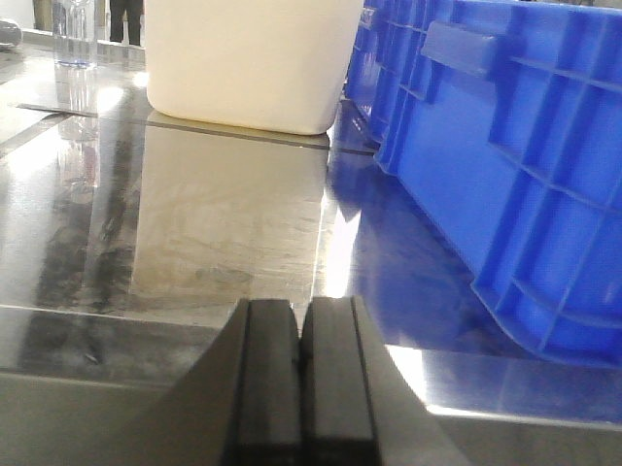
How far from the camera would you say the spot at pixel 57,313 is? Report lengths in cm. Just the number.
22.1
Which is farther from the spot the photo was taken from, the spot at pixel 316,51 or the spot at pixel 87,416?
spot at pixel 316,51
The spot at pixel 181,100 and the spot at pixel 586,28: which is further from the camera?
spot at pixel 181,100
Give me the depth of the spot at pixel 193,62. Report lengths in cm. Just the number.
50.7
